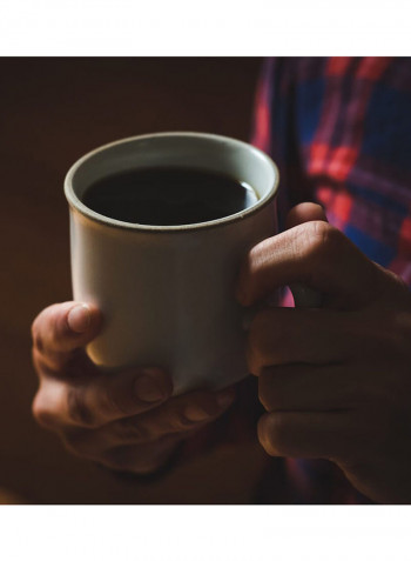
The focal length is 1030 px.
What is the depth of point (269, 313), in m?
0.411
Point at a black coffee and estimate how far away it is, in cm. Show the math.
Pixel: (168, 196)
Opposite edges: (83, 196), (256, 195)
Apparent span = sqrt((256 - 83)^2 + (196 - 195)^2) = 173 px
Real span ≈ 7.5 cm
Depth = focal length * real span / apparent span = 1030 * 7.5 / 173 = 44.7 cm
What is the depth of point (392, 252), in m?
0.537
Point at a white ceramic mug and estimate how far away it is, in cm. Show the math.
Pixel: (170, 262)
Opposite edges: (175, 133), (175, 392)
Apparent span = 392 - 133 = 259 px
Real span ≈ 10.3 cm
Depth = focal length * real span / apparent span = 1030 * 10.3 / 259 = 41.0 cm
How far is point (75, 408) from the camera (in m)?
0.484
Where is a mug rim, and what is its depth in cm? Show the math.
Pixel: (175, 227)
Opposite edges: (65, 192), (278, 180)
Apparent span = sqrt((278 - 65)^2 + (192 - 180)^2) = 213 px
Real span ≈ 8.4 cm
Depth = focal length * real span / apparent span = 1030 * 8.4 / 213 = 40.6 cm
